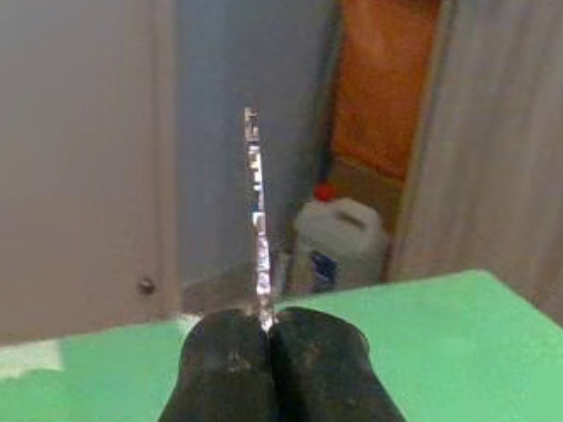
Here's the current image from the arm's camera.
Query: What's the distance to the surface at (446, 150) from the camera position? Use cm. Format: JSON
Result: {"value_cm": 99.5}
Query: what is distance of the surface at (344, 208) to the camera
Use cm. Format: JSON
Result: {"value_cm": 115.3}
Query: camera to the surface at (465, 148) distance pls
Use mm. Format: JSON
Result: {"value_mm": 974}
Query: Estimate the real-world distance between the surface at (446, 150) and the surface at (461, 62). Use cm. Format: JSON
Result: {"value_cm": 11.9}
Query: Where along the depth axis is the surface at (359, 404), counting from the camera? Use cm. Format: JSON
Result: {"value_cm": 7.1}
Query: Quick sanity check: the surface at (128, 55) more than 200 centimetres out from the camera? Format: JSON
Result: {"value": false}
